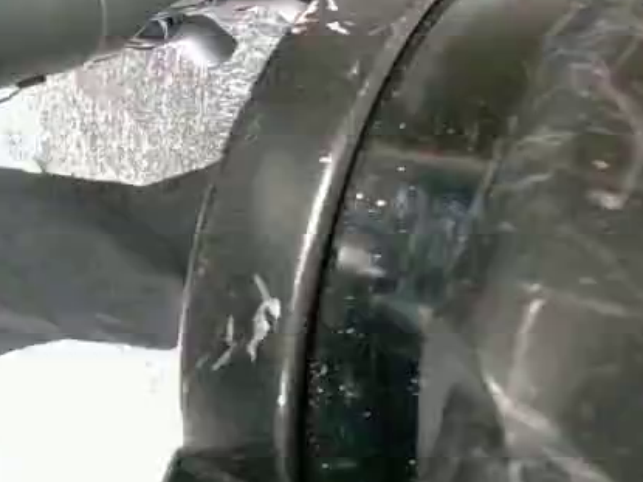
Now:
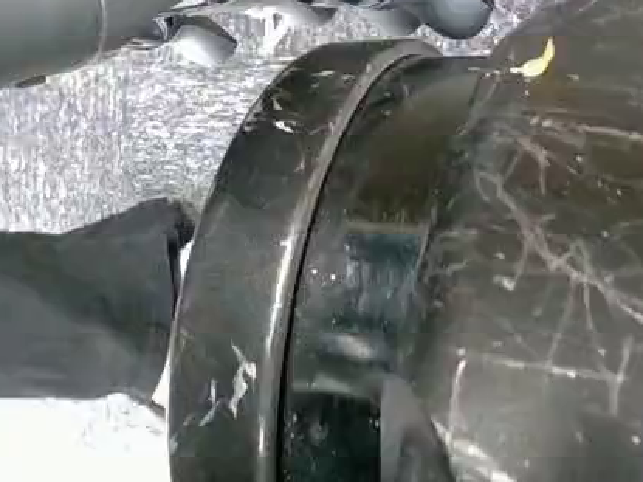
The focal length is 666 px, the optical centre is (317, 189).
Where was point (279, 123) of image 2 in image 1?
[333, 23]
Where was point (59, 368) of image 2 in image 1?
[132, 315]
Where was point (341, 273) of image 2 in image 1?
[392, 199]
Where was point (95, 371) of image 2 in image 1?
[166, 319]
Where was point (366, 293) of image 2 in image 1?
[420, 224]
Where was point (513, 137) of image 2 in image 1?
[628, 23]
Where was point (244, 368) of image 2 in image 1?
[266, 305]
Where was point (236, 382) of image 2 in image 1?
[256, 320]
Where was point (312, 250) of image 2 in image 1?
[359, 171]
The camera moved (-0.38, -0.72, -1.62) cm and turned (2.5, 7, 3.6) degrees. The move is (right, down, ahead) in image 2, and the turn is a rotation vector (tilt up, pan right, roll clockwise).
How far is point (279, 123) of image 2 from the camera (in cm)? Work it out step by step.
Match in image 1: (333, 23)
Lens distortion: small
Corrected for the turn = (333, 23) rotated by (-2.5, -7, -3.6) degrees = (242, 55)
Disparity in y = 55 - 123 = -68 px
Pixels from centre = 55 - 189 = -134 px
Depth = (focal length * move down - pixels from centre * move ahead) / disparity = (666 * (-0.72) - (-134) * (-1.62)) / (-68) = (-479.52 - 217.08) / (-68) = -696.6 / (-68) = 10.2 cm
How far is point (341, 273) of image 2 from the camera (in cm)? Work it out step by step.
Match in image 1: (392, 199)
Lens distortion: small
Corrected for the turn = (392, 199) rotated by (-2.5, -7, -3.6) degrees = (312, 226)
Disparity in y = 226 - 273 = -47 px
Pixels from centre = 226 - 189 = 37 px
Depth = (focal length * move down - pixels from centre * move ahead) / disparity = (666 * (-0.72) - 37 * (-1.62)) / (-47) = (-479.52 - (-59.94)) / (-47) = -419.58 / (-47) = 8.9 cm
